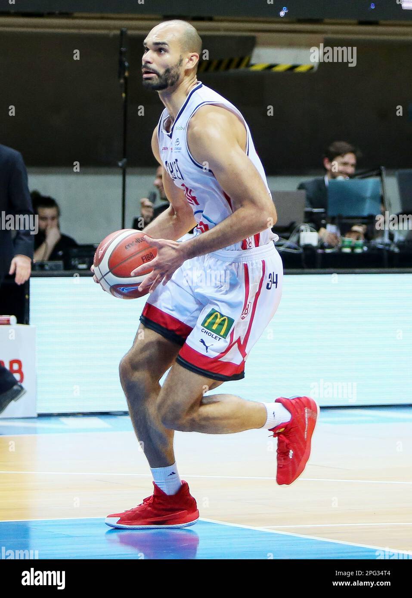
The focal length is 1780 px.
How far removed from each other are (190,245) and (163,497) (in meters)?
1.19

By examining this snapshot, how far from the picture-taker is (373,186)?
15016 mm

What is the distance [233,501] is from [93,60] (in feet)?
51.5

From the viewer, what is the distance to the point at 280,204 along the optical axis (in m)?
14.9

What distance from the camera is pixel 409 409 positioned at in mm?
14160

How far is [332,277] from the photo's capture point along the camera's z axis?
550 inches

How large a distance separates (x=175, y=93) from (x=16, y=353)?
6.27 m

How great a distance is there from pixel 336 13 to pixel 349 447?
6361 millimetres

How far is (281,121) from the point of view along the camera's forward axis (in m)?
24.3

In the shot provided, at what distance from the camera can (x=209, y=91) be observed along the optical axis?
677 centimetres

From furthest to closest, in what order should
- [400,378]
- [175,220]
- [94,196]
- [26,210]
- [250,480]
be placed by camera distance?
[94,196]
[400,378]
[26,210]
[250,480]
[175,220]

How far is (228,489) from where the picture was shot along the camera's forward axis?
337 inches

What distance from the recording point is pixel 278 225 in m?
15.1

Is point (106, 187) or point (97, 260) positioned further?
point (106, 187)

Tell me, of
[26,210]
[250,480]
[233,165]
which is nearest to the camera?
[233,165]

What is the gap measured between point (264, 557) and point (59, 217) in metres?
17.4

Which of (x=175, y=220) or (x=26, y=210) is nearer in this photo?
(x=175, y=220)

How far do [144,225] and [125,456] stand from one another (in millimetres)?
5062

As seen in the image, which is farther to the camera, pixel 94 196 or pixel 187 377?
pixel 94 196

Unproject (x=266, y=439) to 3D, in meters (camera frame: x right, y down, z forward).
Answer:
(0.41, 0.94, 11.96)

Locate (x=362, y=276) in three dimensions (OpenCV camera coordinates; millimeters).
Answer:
(1240, -176, 14100)

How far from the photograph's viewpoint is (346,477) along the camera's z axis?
364 inches

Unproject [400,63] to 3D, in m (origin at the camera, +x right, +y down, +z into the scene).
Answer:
(2.68, -3.24, 24.45)
